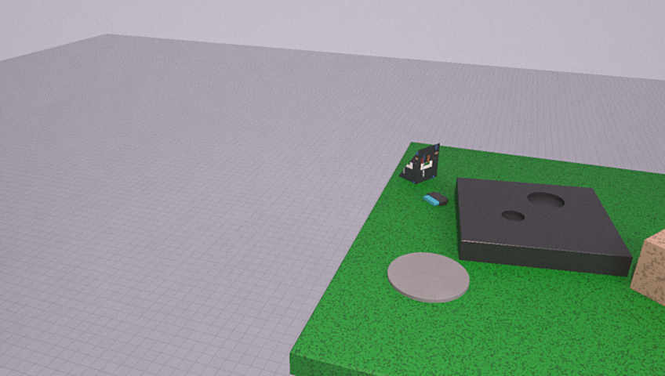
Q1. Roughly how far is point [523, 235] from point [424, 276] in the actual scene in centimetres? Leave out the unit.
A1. 13.3

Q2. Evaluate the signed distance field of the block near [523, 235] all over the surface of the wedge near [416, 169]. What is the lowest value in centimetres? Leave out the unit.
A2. 5.6

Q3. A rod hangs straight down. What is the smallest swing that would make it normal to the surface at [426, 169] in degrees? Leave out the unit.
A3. 90

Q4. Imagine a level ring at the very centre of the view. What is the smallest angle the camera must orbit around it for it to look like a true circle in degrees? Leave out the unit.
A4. 64

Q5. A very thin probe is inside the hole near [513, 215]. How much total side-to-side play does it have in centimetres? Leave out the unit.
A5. 2.8

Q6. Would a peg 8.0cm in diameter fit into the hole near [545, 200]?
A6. No

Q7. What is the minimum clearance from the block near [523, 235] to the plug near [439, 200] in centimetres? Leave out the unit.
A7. 1.0

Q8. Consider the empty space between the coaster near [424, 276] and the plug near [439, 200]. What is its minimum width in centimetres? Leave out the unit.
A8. 12.5

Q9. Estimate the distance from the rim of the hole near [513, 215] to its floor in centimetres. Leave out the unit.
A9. 0.6

